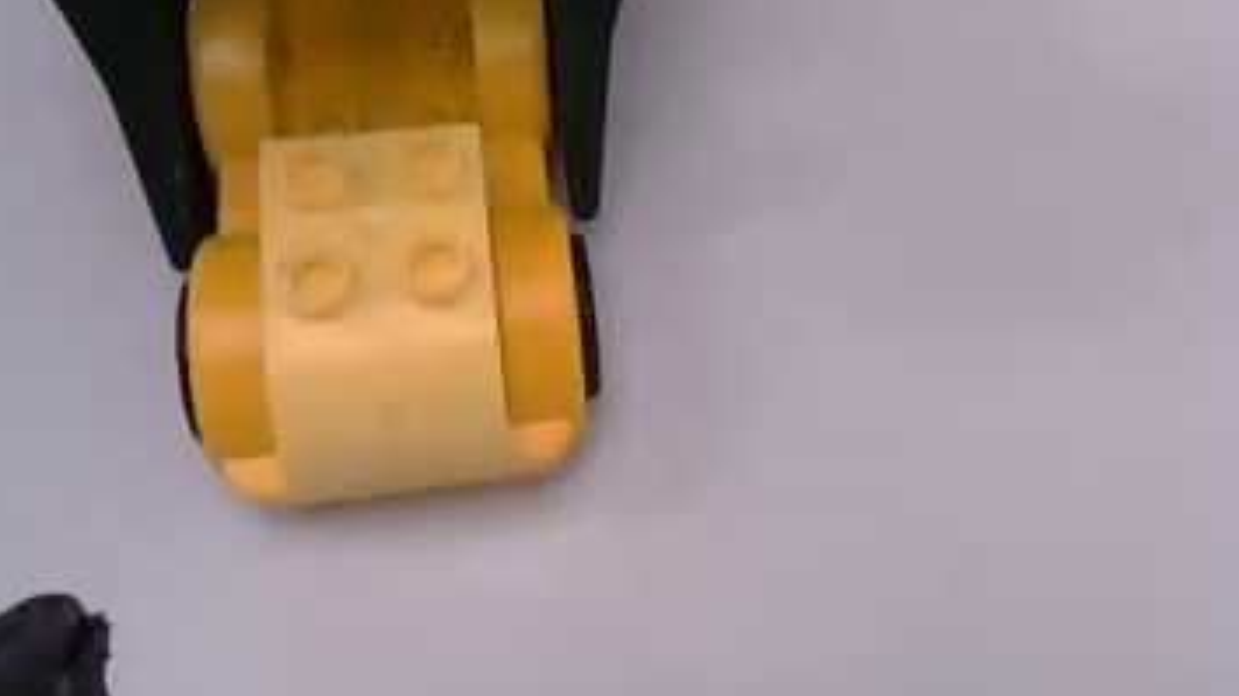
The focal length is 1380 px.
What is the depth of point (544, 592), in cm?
21.3
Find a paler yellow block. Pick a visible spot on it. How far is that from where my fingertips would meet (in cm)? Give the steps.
Where the fingertips would meet: at (777, 669), depth ≈ 9.5 cm
Paler yellow block: at (386, 309), depth ≈ 19.1 cm
Ahead = object depth − fingertip depth = 19.1 − 9.5 = 9.6 cm
Right of the fingertips ≈ -5.3 cm
Down from the fingertips ≈ -1.5 cm
Total distance = √(ahead² + right² + down²) = √(9.6² + (-5.3)² + (-1.5)²) = 11.1 cm
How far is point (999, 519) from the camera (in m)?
0.227
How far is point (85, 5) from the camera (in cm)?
19.7
